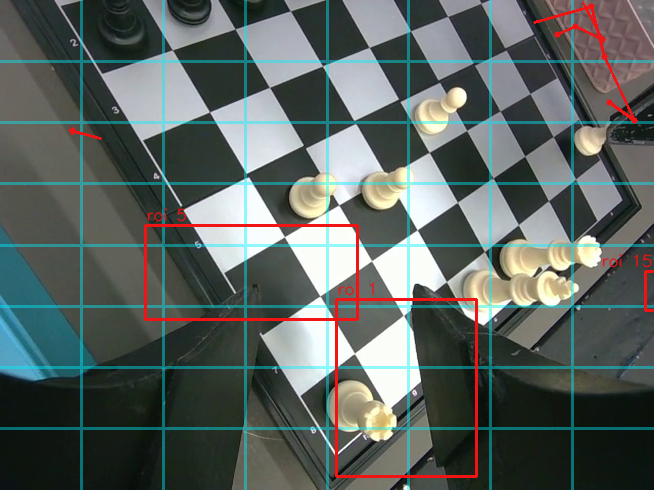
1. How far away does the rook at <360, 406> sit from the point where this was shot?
18.3 cm
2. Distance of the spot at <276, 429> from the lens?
20.8 cm
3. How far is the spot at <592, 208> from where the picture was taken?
29.1 cm
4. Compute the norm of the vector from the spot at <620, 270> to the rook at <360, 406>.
26.8 cm
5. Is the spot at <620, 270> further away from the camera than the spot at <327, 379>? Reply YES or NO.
YES
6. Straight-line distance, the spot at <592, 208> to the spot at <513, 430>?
28.4 cm
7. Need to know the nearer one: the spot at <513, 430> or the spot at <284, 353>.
The spot at <513, 430>
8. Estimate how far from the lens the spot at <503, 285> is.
21.9 cm
